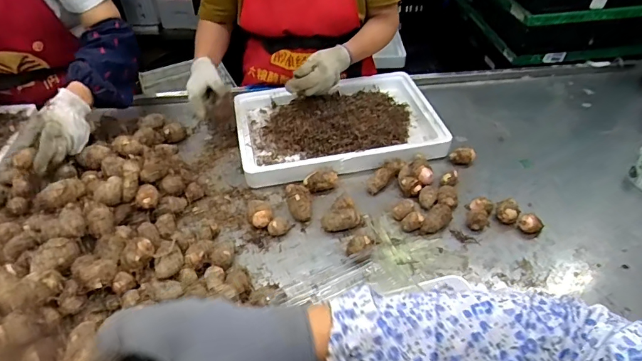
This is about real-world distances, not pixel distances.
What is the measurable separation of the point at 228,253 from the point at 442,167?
48.6 cm

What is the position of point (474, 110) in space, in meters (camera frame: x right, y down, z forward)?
(0.403, -0.184, 1.162)

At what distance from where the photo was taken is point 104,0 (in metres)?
0.991

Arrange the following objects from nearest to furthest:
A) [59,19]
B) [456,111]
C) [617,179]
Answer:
[617,179]
[59,19]
[456,111]

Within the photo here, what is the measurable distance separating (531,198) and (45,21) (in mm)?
1109

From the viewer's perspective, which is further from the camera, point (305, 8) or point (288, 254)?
point (305, 8)

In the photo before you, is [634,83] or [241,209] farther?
[634,83]

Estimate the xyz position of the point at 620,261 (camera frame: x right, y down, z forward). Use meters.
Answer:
(0.514, 0.138, 0.758)

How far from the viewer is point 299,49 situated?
1092 millimetres

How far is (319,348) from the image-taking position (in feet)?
0.963

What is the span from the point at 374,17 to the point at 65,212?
0.798 metres

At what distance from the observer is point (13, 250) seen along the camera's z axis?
745mm

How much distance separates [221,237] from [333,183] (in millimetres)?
248

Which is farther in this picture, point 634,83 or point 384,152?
point 634,83

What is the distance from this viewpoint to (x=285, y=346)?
290 mm

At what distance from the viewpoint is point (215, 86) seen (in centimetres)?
97.9

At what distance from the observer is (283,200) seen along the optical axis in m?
0.903

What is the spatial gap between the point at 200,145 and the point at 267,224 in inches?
13.26

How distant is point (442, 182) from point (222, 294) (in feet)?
1.593

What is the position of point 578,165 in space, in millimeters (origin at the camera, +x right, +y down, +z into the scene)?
(502, -29, 861)

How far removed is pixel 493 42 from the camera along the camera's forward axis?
1295mm

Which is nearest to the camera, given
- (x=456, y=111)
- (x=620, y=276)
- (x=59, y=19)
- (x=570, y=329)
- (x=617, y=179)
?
(x=570, y=329)

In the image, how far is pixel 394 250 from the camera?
2.604ft
